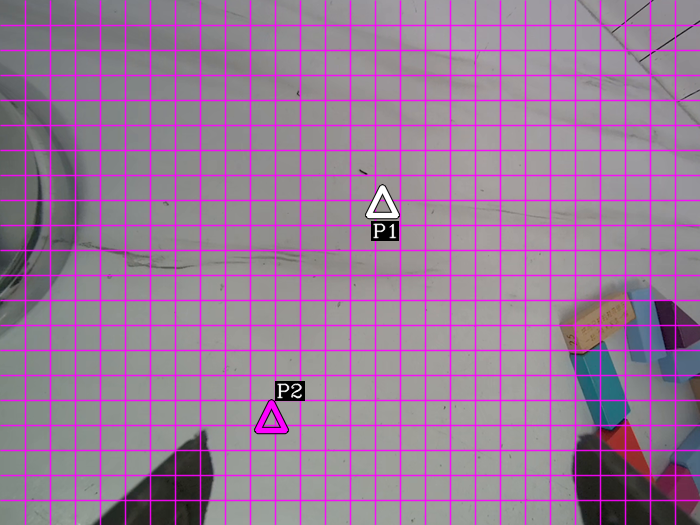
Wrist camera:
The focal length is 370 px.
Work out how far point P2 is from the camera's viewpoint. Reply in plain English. Close to 0.226 m.
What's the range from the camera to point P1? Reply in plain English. The camera is 0.267 m from point P1.
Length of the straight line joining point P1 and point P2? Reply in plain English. Around 0.151 m.
